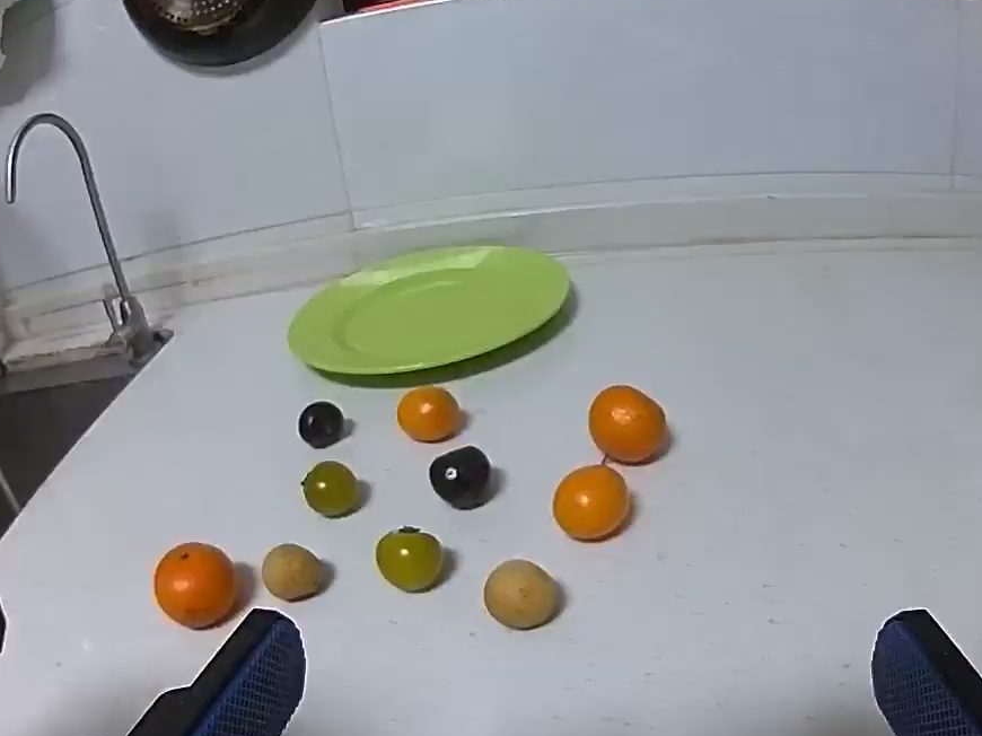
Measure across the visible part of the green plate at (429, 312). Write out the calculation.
Actual span ≈ 22.1 cm
Opposite edges: (289, 346), (570, 278)
Apparent span = √((570 - 289)² + (346 - 278)²) = 289 px
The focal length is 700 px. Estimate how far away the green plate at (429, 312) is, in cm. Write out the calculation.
Depth = focal length × actual span / apparent span = 700 × 22.1 / 289 = 53.5 cm
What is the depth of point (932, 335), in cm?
45.5
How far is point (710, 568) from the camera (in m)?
0.296
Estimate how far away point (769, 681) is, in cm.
24.3
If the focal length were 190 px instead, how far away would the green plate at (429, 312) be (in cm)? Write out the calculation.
Depth = focal length × actual span / apparent span = 190 × 22.1 / 289 = 14.5 cm
